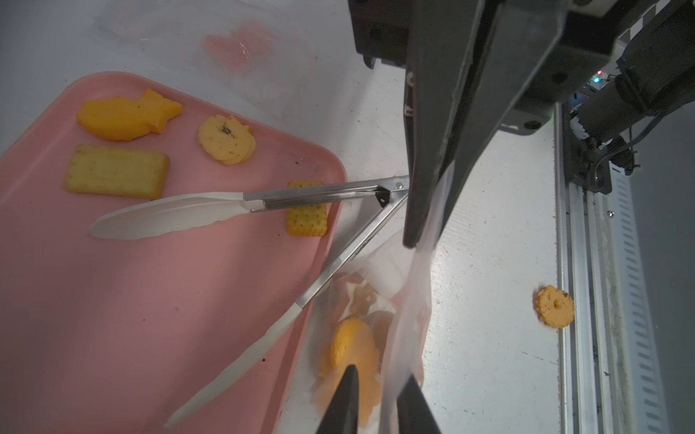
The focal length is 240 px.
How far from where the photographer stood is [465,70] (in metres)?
0.08

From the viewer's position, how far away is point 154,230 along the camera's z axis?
0.605 ft

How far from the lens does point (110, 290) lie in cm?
16.7

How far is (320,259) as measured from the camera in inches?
7.97

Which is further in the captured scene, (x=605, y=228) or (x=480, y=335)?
(x=605, y=228)

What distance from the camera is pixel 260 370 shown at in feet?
0.57

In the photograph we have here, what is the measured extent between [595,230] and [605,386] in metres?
0.17

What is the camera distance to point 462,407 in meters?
0.21

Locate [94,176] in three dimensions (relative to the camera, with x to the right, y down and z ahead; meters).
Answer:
(-0.201, -0.039, 0.179)

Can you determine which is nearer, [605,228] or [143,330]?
[143,330]

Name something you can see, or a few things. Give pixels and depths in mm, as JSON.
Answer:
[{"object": "fish-shaped cookie", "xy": [127, 118], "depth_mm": 190}, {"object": "round cookie", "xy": [226, 140], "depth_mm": 209}, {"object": "pink tray", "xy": [150, 319], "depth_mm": 167}, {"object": "rectangular cracker", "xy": [116, 171], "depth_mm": 183}, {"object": "small square cracker", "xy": [307, 223], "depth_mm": 206}]

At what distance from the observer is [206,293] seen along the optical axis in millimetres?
181

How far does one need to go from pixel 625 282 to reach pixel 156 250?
1.586ft

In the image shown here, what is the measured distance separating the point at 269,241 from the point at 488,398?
0.23 m

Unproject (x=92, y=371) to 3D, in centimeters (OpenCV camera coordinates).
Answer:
(-17.3, 8.1, 15.2)

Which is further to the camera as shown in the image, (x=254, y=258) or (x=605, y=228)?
(x=605, y=228)

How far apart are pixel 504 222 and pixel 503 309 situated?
9.4 centimetres

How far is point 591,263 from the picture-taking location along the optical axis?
0.29 meters
